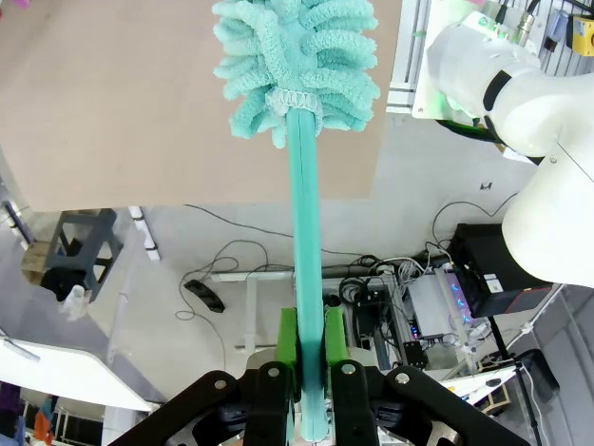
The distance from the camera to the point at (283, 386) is 9.6 centimeters.
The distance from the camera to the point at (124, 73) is 36.6 centimeters.
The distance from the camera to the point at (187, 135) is 43.8 centimeters.
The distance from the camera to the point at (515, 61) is 35.1 centimeters.
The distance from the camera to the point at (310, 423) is 12.1 centimeters.
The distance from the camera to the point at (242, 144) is 45.5 centimeters.
